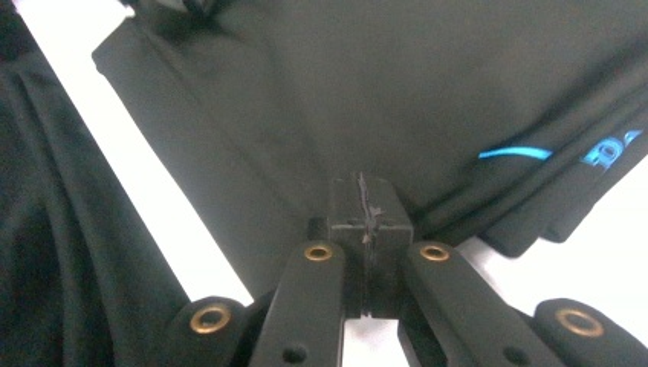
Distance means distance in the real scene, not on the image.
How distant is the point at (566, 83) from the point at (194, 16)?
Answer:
16.3 cm
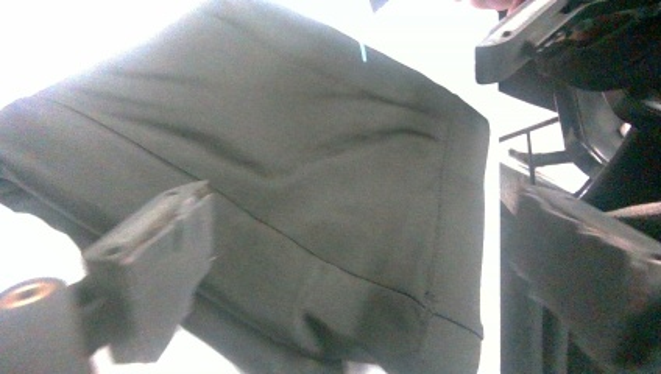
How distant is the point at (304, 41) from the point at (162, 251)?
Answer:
20.1 cm
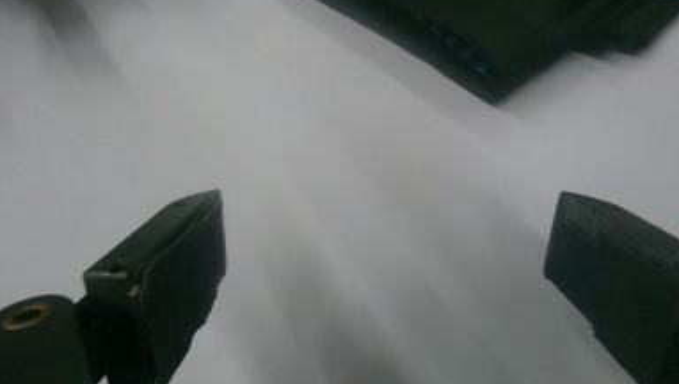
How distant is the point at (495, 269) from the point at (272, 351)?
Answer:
8.1 cm
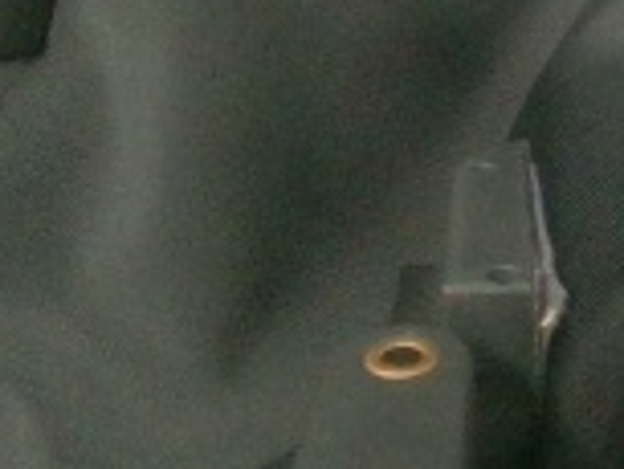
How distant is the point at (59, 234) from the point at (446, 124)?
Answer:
6.1 cm
